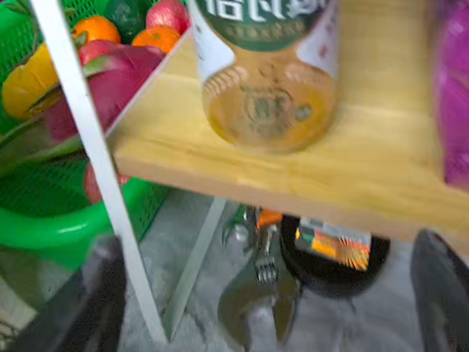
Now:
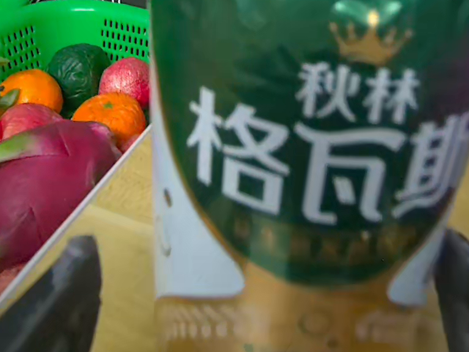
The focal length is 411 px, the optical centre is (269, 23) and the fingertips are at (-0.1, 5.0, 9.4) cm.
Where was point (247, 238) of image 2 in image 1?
[232, 34]
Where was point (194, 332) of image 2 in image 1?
[219, 90]
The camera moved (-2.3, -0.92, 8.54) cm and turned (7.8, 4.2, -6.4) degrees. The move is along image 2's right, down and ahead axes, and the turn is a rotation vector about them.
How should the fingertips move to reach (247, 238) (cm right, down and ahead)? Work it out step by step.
Same point in image 1: (232, 34)
Lens distortion: small
Without the rotation = (232, 34) rotated by (-7.8, -4.2, 6.4) degrees = (197, 85)
Disparity in y = 85 - 238 = -153 px
Pixels from centre = 85 - 23 = 62 px
Depth = (focal length * move down - pixels from centre * move ahead) / disparity = (411 * (-0.92) - 62 * 8.54) / (-153) = (-378.12 - 529.48) / (-153) = -907.6 / (-153) = 5.9 cm
Right of the camera: about -0.3 cm
Down from the camera: about 2.9 cm
From the fingertips = (right, down, depth) - fingertips = (-0.3, 2.9, 5.9) - (-0.1, 5.0, 9.4) = (-0.2, -2.1, -3.5) cm
Between the fingers? no
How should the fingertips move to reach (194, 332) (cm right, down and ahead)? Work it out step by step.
Same point in image 1: (219, 90)
Lens distortion: small
Without the rotation = (219, 90) rotated by (-7.8, -4.2, 6.4) degrees = (175, 142)
Disparity in y = 142 - 332 = -190 px
Pixels from centre = 142 - 23 = 119 px
Depth = (focal length * move down - pixels from centre * move ahead) / disparity = (411 * (-0.92) - 119 * 8.54) / (-190) = (-378.12 - 1016.26) / (-190) = -1394.38 / (-190) = 7.3 cm
Right of the camera: about -1.3 cm
Down from the camera: about 5.2 cm
From the fingertips = (right, down, depth) - fingertips = (-1.3, 5.2, 7.3) - (-0.1, 5.0, 9.4) = (-1.2, 0.2, -2.1) cm
Between the fingers? yes
